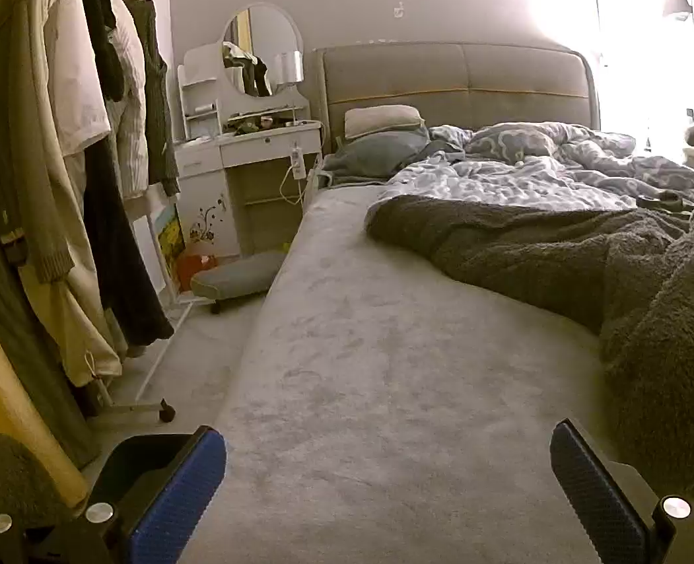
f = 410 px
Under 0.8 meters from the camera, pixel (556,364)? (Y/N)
Y

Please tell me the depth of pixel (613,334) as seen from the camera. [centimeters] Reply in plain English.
Pixel (613,334) appears at a camera distance of 30.5 centimeters.

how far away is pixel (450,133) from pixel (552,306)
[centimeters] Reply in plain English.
Pixel (552,306) and pixel (450,133) are 134.6 centimeters apart.

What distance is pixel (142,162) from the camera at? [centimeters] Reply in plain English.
The camera is separated from pixel (142,162) by 117.0 centimeters.

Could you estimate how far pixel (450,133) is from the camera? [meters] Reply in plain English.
From the viewpoint of this photo, pixel (450,133) is 1.622 meters away.

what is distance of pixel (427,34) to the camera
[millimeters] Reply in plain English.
From the viewpoint of this photo, pixel (427,34) is 1870 millimeters away.

